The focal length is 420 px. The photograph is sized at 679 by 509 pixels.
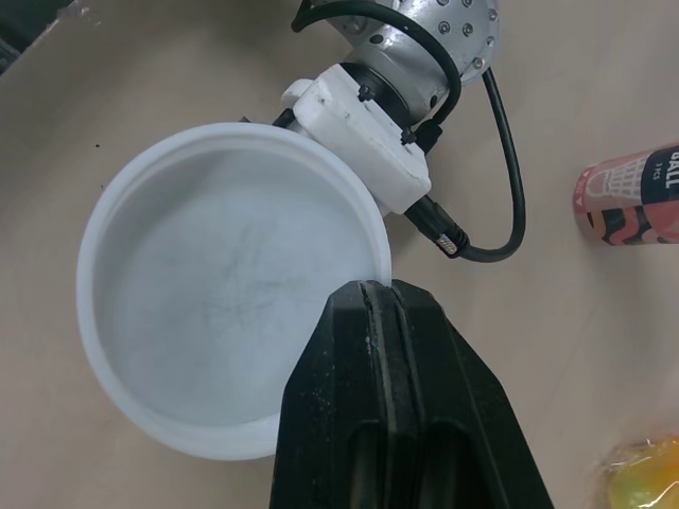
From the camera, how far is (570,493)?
304 mm

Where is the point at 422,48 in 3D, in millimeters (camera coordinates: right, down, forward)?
(34, -86, 169)

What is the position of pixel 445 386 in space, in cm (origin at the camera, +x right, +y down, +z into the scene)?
(1.5, 1.9, 6.1)

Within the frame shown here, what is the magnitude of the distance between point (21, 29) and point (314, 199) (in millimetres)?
195

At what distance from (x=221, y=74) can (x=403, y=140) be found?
133 millimetres

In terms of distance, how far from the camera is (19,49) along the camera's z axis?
7.64 inches

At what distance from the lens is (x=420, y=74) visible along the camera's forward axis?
17.5 centimetres

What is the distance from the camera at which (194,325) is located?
0.341 feet

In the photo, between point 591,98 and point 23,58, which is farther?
point 591,98

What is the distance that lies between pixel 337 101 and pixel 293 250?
0.150ft

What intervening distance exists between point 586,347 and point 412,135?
25.7cm

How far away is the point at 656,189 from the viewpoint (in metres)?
0.256

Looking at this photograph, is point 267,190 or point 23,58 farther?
point 23,58

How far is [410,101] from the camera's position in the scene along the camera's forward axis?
0.589 feet

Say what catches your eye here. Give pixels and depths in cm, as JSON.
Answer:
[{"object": "white mount", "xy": [361, 118], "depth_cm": 12.4}]

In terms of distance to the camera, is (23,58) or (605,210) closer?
(23,58)

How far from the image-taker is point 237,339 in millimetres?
107

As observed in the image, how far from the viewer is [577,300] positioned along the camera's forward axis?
1.009 feet
